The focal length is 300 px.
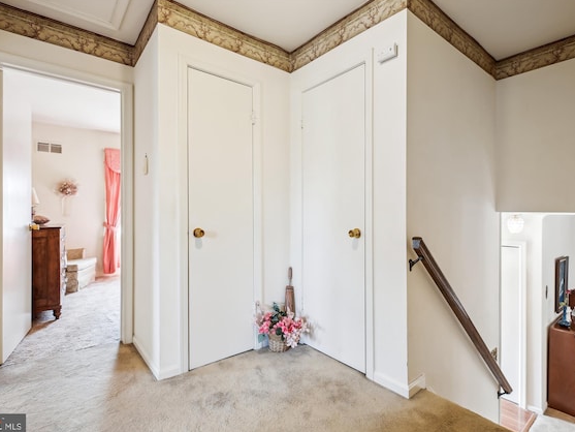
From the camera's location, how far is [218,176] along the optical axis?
2.22 metres

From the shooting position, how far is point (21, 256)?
8.52ft

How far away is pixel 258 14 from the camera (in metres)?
2.11

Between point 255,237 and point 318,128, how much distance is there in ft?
3.29

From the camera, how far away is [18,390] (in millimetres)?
1846

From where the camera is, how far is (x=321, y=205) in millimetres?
2376

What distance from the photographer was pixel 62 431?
1502 mm

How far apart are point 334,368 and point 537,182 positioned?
7.88ft

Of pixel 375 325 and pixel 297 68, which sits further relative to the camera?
pixel 297 68

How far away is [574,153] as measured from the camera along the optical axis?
8.22 feet

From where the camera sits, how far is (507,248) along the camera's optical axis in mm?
3633

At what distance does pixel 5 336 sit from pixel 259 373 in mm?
1916

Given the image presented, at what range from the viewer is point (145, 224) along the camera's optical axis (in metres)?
2.27

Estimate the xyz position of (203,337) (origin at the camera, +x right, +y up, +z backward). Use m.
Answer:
(-0.60, -0.87, -2.15)

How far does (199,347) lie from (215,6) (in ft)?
7.74

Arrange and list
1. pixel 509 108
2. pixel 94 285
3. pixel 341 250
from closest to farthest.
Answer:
pixel 341 250 → pixel 509 108 → pixel 94 285

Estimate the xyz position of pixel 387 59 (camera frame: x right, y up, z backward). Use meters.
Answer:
(0.63, 0.98, -1.89)

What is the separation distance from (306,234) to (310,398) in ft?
3.88

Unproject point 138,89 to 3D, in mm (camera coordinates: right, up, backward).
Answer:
(-1197, 1017, -2400)

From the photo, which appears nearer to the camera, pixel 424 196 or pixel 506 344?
pixel 424 196

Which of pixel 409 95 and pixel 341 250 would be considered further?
pixel 341 250

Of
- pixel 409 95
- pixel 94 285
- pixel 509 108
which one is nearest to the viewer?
pixel 409 95

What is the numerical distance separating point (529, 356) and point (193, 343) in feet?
13.4
